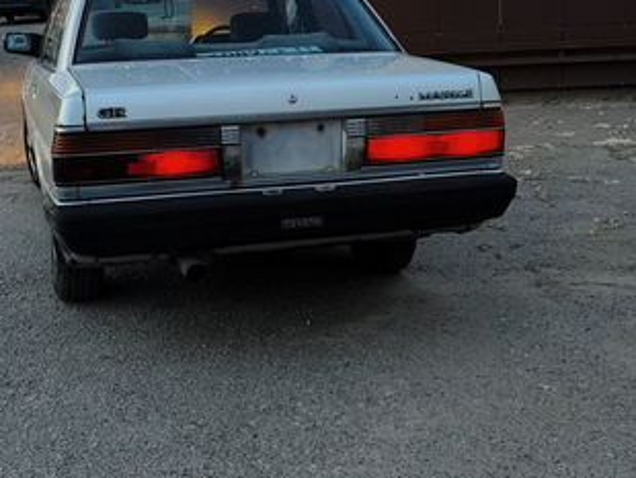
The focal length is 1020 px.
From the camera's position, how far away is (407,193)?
4042mm

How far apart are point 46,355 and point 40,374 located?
0.19m

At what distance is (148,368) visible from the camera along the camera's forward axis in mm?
4094

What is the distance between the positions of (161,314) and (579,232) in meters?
2.70

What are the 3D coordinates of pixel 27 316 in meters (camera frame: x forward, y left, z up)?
(4.70, 1.34, -0.36)

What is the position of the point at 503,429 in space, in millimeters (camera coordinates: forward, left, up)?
(3568, -625, -640)

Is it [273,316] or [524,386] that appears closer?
[524,386]

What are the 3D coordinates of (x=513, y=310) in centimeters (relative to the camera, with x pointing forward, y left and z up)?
(478, -89, -32)

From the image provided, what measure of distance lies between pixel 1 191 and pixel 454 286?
12.4ft

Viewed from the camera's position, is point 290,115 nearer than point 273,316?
Yes

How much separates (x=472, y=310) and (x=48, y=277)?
7.14 ft

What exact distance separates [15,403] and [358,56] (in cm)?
219

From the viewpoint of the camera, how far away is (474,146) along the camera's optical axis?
417cm

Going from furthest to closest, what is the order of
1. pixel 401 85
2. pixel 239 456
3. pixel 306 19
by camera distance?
pixel 306 19 > pixel 401 85 > pixel 239 456

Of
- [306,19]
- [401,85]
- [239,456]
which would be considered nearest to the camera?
[239,456]

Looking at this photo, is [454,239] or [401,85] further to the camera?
[454,239]

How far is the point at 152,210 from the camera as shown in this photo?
3.79m

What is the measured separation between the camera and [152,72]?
4.26 meters

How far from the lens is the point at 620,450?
3.42m

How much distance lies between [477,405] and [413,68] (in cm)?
148

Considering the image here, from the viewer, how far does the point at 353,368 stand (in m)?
4.10

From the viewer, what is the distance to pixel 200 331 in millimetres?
4497

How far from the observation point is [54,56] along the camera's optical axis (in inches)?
208
